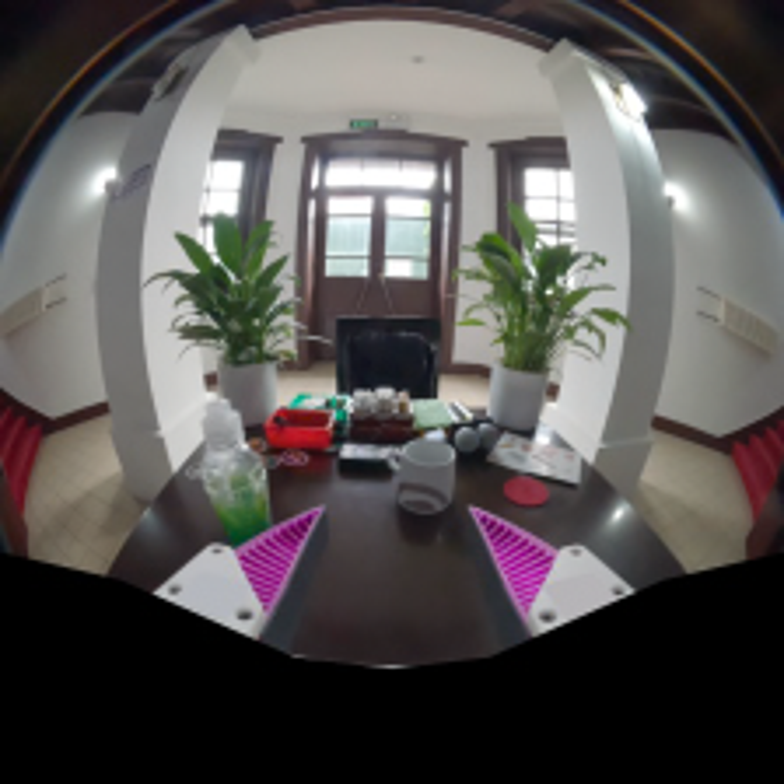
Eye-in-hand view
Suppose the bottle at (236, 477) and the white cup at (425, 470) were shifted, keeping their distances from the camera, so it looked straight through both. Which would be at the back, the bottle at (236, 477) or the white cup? the white cup
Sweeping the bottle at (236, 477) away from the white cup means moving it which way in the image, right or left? left
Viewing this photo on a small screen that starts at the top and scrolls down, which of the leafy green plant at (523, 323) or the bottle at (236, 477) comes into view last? the bottle
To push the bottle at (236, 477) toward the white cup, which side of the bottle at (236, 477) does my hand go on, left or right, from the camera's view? left
